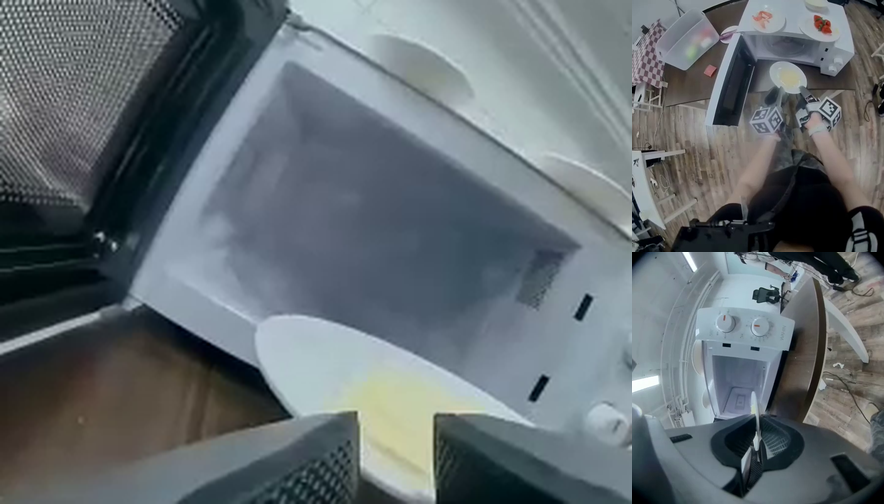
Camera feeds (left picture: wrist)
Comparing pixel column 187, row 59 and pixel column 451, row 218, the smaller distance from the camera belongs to pixel column 187, row 59.
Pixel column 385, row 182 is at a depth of 497 mm.
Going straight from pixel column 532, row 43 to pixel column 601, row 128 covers 1082 mm.
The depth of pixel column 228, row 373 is 283 mm.
